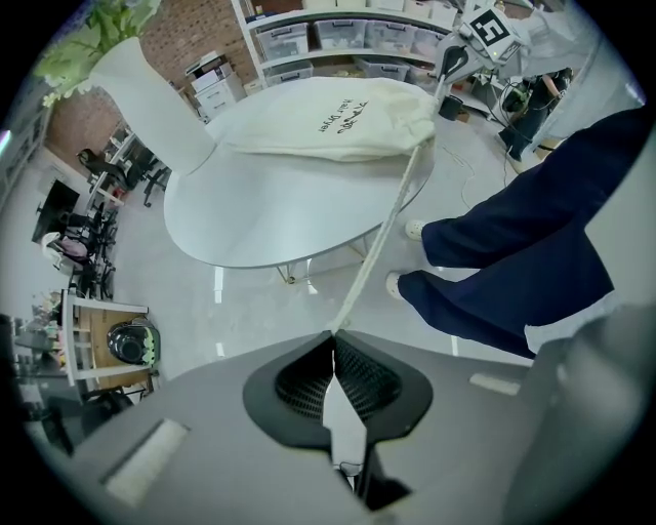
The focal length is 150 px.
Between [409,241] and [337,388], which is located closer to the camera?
[337,388]

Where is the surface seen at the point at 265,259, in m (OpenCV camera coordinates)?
(-0.062, 0.001, 0.140)

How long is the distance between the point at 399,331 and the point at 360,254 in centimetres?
43.8

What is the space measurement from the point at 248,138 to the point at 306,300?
702 millimetres

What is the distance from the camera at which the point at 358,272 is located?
2.566 ft

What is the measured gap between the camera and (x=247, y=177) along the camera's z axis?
16.7cm

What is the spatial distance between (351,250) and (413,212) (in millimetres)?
452

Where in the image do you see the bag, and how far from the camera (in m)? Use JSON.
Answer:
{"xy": [329, 119], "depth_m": 0.176}

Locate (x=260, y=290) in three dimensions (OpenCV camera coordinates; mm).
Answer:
(-384, 175, 796)

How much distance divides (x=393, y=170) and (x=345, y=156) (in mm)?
52

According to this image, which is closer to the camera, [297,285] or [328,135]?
[328,135]

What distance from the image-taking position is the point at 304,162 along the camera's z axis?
0.519 ft

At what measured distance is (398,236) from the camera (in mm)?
815

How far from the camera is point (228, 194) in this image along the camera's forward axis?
0.545 ft

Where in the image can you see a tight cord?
(379, 241)

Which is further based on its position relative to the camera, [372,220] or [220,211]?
[220,211]

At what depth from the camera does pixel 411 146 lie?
0.134 m

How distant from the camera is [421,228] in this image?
2.463 feet

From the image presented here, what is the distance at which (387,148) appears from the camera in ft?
0.455
